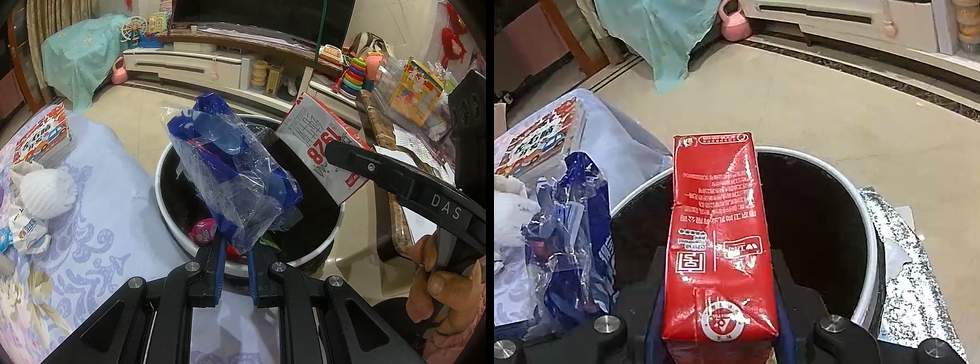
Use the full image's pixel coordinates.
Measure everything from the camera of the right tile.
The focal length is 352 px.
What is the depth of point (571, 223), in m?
0.15
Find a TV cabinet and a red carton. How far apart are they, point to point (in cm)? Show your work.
TV cabinet: pixel (851, 3), depth ≈ 106.9 cm
Red carton: pixel (717, 232), depth ≈ 10.8 cm
Difference across the image ≈ 75.9 cm
Depth difference = 106.9 - 10.8 = 96.1 cm
Total distance = sqrt(difference across the image^2 + depth difference^2) = sqrt(75.9^2 + 96.1^2) = 122.5 cm
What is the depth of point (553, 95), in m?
2.78
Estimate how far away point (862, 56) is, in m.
1.25
